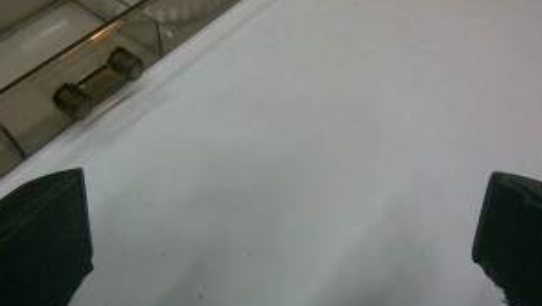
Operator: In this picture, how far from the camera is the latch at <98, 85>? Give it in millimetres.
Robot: 139 mm
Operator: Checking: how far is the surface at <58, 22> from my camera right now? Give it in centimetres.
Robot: 18.0 cm
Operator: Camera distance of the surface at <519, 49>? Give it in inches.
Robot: 7.8 in
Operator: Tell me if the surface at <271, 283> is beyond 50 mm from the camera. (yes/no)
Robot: yes
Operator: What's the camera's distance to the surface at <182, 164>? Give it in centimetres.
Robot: 14.1 cm
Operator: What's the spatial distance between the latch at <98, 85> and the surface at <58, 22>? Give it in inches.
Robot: 2.6 in
